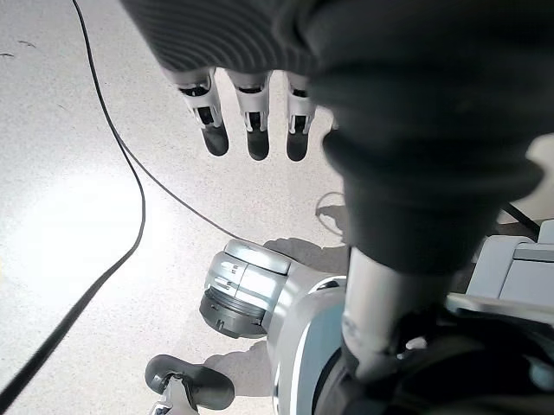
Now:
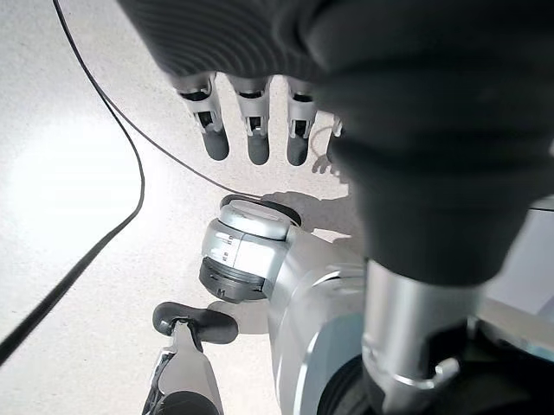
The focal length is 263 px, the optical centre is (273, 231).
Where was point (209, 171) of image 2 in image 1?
[215, 219]
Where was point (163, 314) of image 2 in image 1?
[156, 368]
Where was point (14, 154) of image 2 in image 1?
[33, 200]
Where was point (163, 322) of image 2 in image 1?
[156, 377]
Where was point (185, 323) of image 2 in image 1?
[180, 379]
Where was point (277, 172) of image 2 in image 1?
[280, 220]
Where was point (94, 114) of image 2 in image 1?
[113, 167]
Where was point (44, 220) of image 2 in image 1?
[50, 263]
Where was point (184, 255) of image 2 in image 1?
[184, 303]
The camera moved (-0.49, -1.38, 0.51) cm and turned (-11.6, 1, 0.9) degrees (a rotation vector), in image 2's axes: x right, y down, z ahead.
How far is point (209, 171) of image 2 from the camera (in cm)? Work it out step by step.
Match in image 1: (215, 219)
Lens distortion: small
Without the rotation = (215, 219) rotated by (11.6, -1, -0.9) degrees = (208, 165)
Parallax in y = 165 - 171 = -6 px, too small to triangulate
Depth ≈ 57.5 cm
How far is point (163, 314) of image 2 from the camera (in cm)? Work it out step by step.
Match in image 1: (156, 368)
Lens distortion: small
Without the rotation = (156, 368) rotated by (11.6, -1, -0.9) degrees = (162, 308)
Parallax in y = 308 - 314 = -6 px, too small to triangulate
Depth ≈ 58.9 cm
